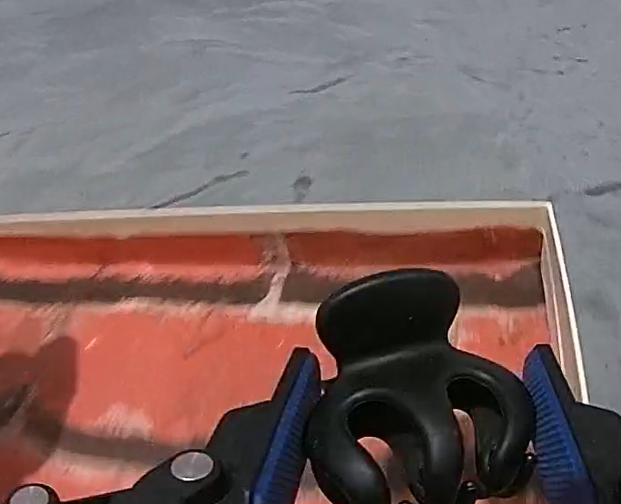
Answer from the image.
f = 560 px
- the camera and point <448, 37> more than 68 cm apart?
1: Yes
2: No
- 2
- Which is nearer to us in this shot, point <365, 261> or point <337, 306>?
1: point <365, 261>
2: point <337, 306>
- 2
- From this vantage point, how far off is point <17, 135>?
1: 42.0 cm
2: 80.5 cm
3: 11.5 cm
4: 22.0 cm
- 1
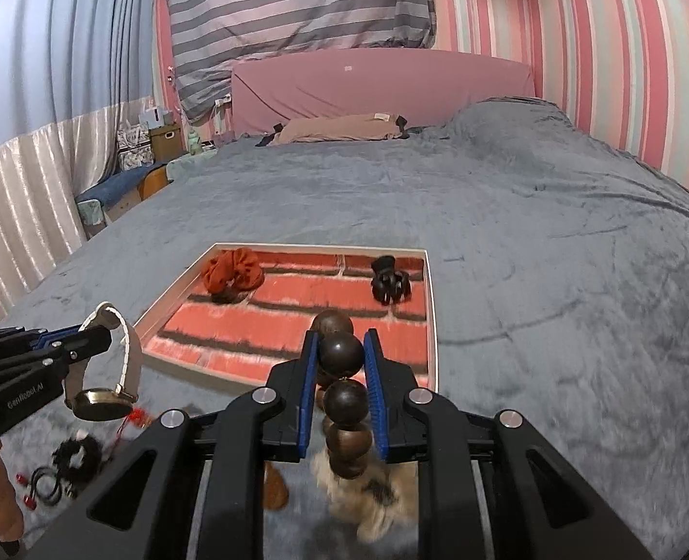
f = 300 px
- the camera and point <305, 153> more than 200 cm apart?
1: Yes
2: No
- 2
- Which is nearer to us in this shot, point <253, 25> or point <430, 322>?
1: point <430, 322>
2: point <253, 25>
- 1
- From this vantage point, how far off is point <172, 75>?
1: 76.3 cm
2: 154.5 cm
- 2
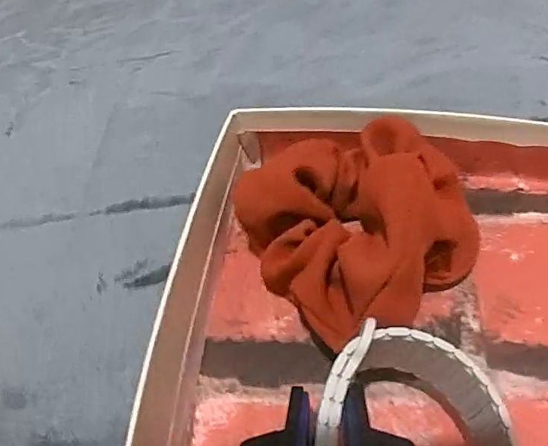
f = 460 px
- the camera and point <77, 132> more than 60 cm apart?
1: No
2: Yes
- 1
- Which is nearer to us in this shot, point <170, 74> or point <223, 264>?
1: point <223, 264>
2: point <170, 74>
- 1
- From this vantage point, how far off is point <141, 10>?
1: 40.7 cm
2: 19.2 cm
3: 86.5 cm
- 1
